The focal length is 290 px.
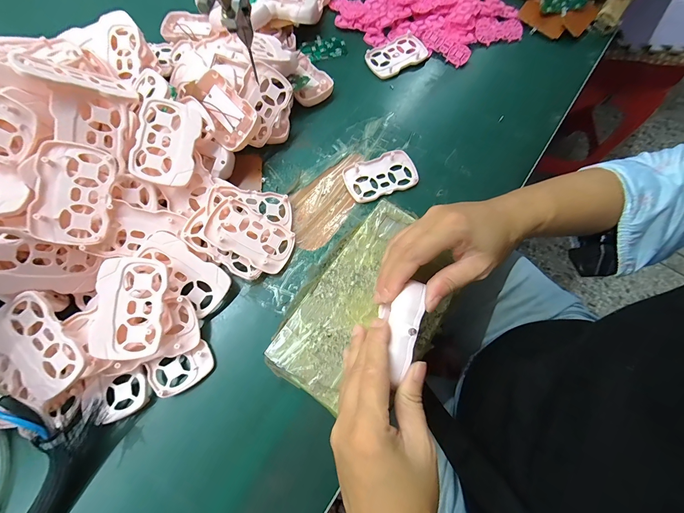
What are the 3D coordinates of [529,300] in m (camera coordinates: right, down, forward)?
(0.269, 0.063, 0.417)

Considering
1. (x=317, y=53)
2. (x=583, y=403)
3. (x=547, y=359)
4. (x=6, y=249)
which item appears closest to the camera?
(x=6, y=249)

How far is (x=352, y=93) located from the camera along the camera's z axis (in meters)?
0.41

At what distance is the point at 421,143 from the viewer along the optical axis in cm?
38.2

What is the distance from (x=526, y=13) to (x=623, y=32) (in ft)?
1.91

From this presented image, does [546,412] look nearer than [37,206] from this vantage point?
No

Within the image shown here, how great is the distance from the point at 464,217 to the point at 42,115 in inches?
14.95

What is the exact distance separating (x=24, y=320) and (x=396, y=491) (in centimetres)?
32.5

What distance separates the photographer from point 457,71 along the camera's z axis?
43.1 cm

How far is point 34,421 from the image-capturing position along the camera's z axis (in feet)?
0.74

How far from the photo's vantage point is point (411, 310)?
0.747 ft

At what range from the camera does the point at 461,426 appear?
1.027 feet

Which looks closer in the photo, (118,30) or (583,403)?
(583,403)

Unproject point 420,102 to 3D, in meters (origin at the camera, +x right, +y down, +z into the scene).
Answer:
(0.108, -0.213, 0.401)

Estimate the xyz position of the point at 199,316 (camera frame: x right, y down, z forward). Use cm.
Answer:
(-14.2, 6.0, 28.9)

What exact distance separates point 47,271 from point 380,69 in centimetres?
46.3

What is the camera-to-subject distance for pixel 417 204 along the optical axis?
0.35 metres

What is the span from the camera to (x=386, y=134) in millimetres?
387

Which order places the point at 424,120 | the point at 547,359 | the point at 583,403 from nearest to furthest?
the point at 583,403
the point at 547,359
the point at 424,120

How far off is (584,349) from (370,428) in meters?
0.26

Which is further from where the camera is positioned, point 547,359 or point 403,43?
point 403,43

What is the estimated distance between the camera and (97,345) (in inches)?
9.77

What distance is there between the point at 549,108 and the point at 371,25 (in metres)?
0.29
